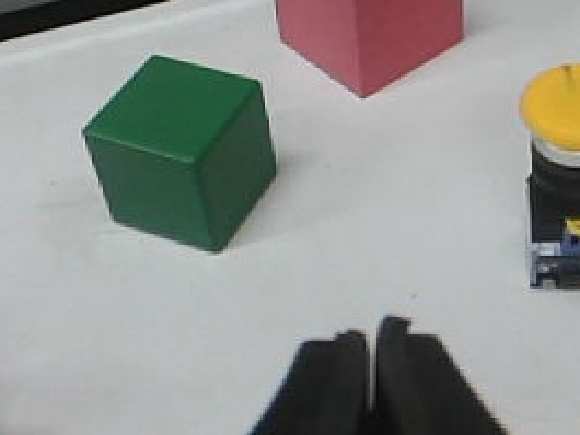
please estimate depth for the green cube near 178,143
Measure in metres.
0.378 metres
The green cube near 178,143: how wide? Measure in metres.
0.074 metres
